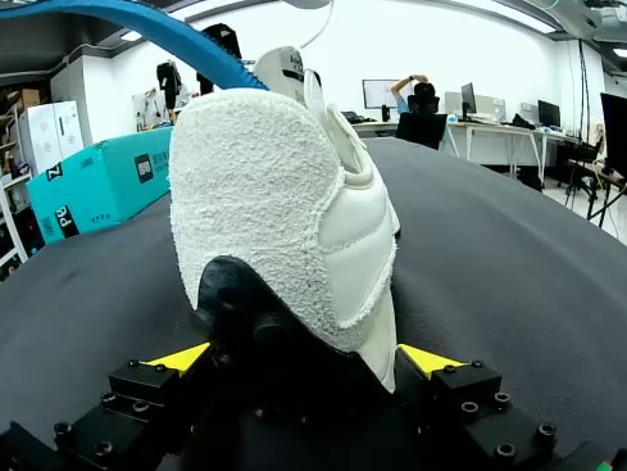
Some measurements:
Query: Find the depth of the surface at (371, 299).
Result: 0.084 metres
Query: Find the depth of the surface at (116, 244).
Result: 0.307 metres
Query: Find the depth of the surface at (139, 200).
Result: 0.449 metres
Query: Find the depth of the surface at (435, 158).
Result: 0.539 metres
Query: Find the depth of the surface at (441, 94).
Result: 2.836 metres
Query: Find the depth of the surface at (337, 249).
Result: 0.075 metres
